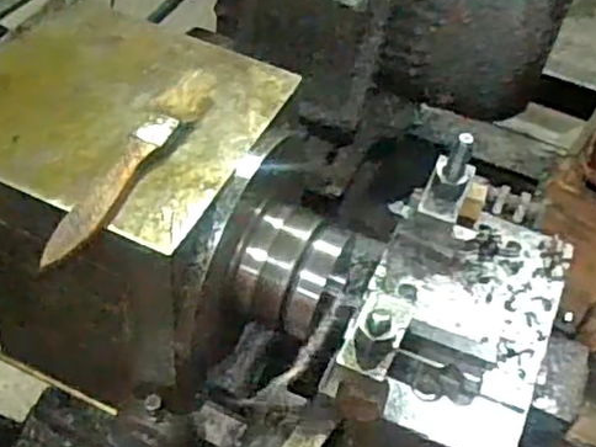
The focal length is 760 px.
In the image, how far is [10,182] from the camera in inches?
14.80

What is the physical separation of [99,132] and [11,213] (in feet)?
0.214

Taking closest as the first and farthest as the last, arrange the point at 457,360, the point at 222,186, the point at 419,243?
the point at 222,186 < the point at 457,360 < the point at 419,243

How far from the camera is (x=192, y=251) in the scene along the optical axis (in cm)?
38.1

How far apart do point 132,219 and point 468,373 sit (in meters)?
0.210

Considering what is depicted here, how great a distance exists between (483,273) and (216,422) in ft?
0.654

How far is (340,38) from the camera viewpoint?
0.618 metres

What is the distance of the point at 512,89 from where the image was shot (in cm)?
65.7

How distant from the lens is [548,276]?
503mm

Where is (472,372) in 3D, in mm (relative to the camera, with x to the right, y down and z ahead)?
(99, 85, 437)

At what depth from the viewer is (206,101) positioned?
428 millimetres

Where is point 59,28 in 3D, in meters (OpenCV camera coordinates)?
(-0.148, -0.120, 0.471)

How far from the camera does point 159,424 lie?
1.574ft

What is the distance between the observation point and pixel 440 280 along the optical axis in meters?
0.491

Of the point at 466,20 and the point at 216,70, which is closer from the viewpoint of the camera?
the point at 216,70

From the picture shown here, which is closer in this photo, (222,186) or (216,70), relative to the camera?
(222,186)

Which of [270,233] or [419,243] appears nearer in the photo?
[270,233]

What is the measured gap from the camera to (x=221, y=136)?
417 mm

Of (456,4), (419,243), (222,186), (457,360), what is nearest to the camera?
(222,186)

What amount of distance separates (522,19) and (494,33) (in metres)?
0.024

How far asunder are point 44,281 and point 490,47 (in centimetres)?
40.7

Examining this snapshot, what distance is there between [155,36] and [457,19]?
0.919ft

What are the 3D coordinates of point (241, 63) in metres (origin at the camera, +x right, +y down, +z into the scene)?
(-0.034, -0.096, 0.461)
